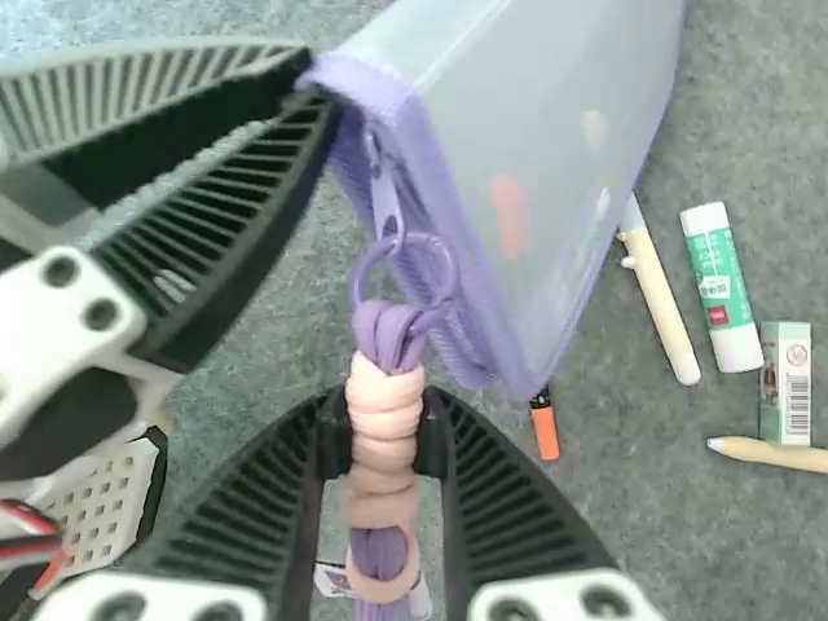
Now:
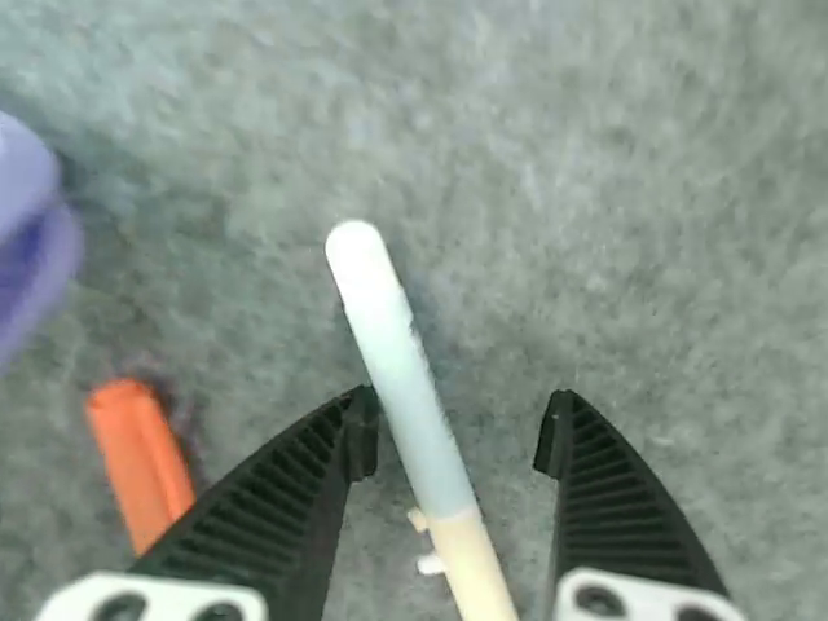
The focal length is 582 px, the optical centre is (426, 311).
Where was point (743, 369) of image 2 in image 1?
[757, 173]
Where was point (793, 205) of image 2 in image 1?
[763, 105]
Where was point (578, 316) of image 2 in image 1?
[683, 151]
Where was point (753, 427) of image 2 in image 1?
[768, 200]
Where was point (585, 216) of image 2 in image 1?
[681, 111]
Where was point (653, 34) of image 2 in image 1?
[697, 47]
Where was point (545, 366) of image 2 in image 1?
[672, 173]
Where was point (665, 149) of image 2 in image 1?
[708, 86]
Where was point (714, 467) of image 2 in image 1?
[754, 220]
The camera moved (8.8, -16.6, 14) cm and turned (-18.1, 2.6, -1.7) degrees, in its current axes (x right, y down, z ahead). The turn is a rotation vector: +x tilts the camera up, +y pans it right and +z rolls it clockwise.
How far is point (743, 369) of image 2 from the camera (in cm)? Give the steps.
Same point in image 1: (757, 173)
Lens distortion: small
With the camera's turn undone = (757, 173) rotated by (18.1, -2.6, 1.7) degrees = (771, -26)
Shift in y = -26 - 369 = -395 px
Pixels from centre = -26 - 311 = -337 px
Depth = (focal length * move down - pixels from centre * move ahead) / shift = (582 * (-16.6) - (-337) * 14) / (-395) = (-9661.2 - (-4718)) / (-395) = -4943.2 / (-395) = 12.5 cm
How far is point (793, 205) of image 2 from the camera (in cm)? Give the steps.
Same point in image 1: (763, 105)
Lens distortion: small
With the camera's turn undone = (763, 105) rotated by (18.1, -2.6, 1.7) degrees = (795, -114)
Shift in y = -114 - 205 = -319 px
Pixels from centre = -114 - 311 = -425 px
Depth = (focal length * move down - pixels from centre * move ahead) / shift = (582 * (-16.6) - (-425) * 14) / (-319) = (-9661.2 - (-5950)) / (-319) = -3711.2 / (-319) = 11.6 cm
